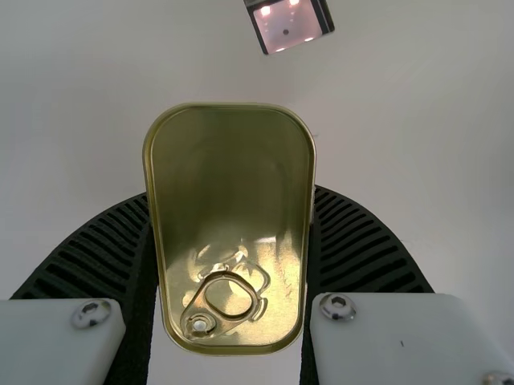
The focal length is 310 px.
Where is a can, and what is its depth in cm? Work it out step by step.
Location: (229, 168)
Edges: (229, 103), (229, 354)
Size in pixels = 354 − 103 = 251 px
Actual size ≈ 8.9 cm
Depth = focal length × actual size ÷ size in pixels = 310 × 8.9 ÷ 251 = 11.0 cm
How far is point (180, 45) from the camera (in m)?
0.243
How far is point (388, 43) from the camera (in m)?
0.259
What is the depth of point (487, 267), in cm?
27.8
